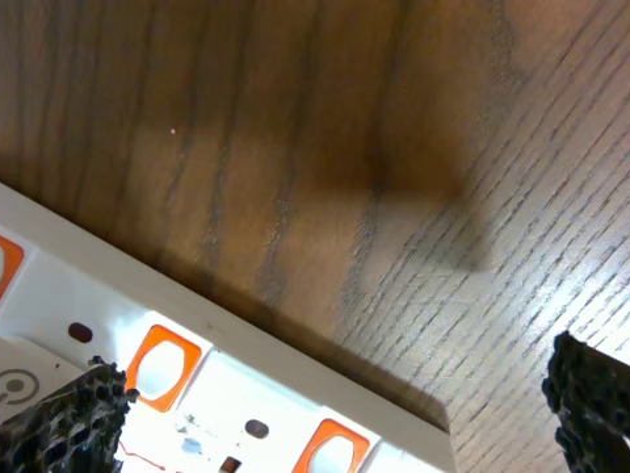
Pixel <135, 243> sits 0.129 meters from the camera.
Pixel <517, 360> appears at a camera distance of 0.126 meters.
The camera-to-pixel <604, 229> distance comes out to 0.108 meters.
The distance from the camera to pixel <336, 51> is 0.103 meters.
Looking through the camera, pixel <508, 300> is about 0.119 meters away.
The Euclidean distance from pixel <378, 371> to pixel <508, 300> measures 0.045 meters.
